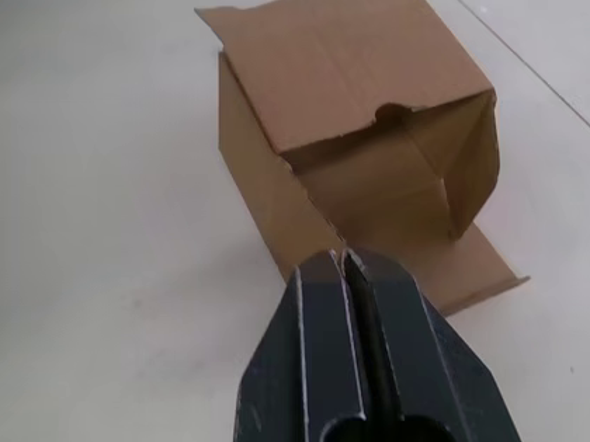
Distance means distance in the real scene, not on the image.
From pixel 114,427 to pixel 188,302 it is 6 cm.
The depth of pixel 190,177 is 27 cm.
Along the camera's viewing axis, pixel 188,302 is 24 cm out.
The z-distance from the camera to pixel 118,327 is 23 cm.
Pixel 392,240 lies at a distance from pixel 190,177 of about 10 cm.
